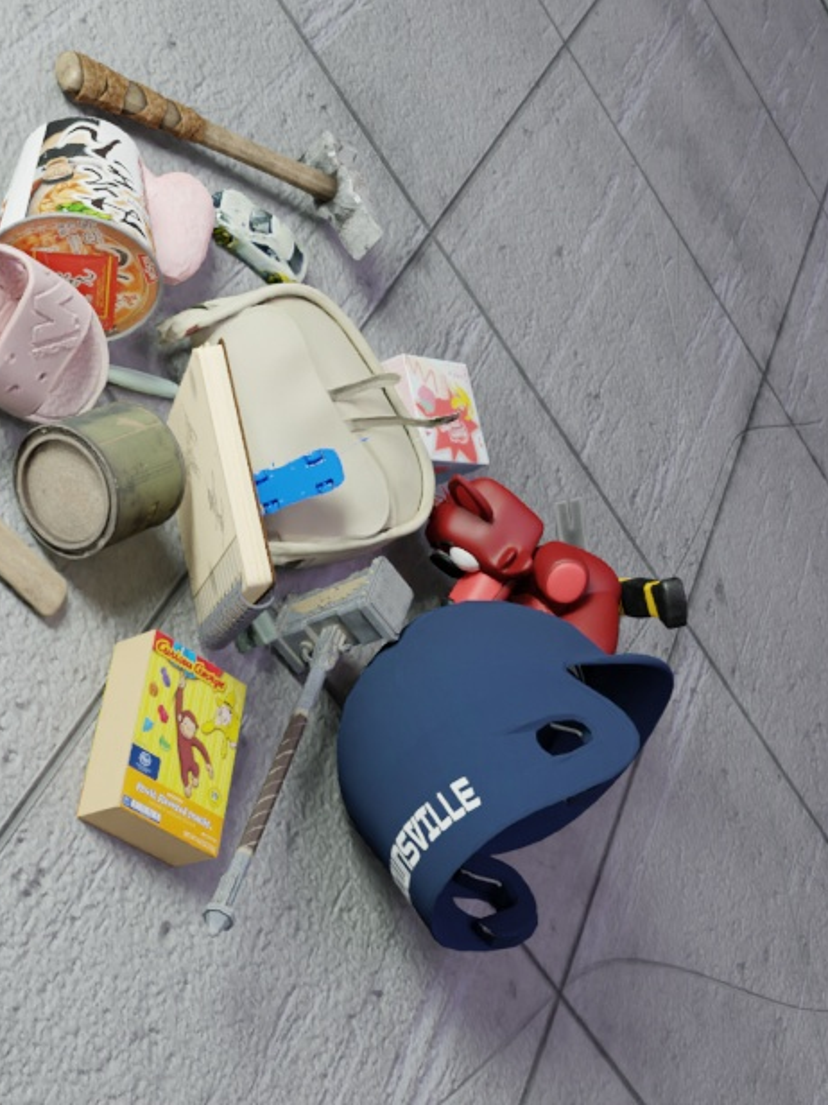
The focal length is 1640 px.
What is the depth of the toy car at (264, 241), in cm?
135.3
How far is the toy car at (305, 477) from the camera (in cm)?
120.9
